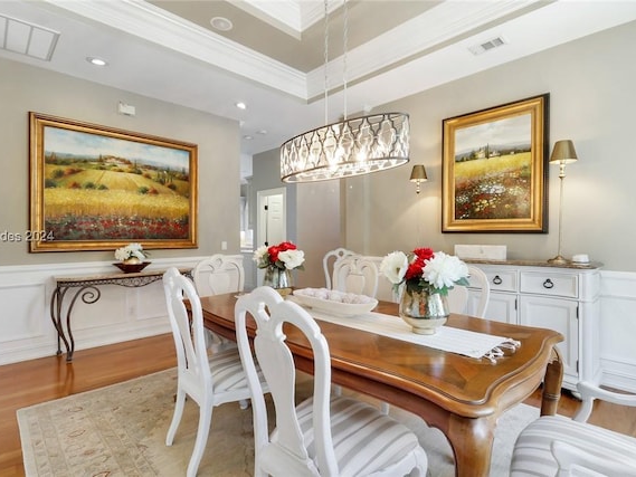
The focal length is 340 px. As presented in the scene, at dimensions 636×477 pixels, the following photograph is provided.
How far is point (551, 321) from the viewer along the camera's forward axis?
2504 millimetres

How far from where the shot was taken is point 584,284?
2.35 metres

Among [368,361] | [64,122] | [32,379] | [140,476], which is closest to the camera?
[368,361]

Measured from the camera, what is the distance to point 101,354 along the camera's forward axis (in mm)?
3404

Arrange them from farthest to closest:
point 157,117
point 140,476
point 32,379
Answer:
point 157,117 > point 32,379 > point 140,476

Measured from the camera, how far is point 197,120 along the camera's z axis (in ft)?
14.6

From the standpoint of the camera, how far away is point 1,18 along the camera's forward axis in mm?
2579

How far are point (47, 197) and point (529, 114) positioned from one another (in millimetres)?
4604

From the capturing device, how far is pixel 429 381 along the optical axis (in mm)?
1081

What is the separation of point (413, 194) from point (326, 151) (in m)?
2.05

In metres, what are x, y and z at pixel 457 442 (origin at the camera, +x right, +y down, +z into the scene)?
(0.41, 0.60, 0.97)

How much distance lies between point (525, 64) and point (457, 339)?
9.24 feet

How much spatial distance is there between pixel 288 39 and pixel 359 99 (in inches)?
45.0

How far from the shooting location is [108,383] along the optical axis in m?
2.75

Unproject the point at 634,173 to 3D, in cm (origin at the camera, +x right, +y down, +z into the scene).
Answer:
(239, -49, 248)

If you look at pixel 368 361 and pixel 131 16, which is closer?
pixel 368 361

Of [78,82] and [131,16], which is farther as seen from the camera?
[78,82]

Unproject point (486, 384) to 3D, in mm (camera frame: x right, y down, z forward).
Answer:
(537, 464, 1054)

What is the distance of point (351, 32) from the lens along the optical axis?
3134 millimetres

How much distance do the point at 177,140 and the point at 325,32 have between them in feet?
7.44

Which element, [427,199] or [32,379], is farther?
[427,199]

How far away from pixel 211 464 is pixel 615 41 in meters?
4.01

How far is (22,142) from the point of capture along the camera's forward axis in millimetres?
3236
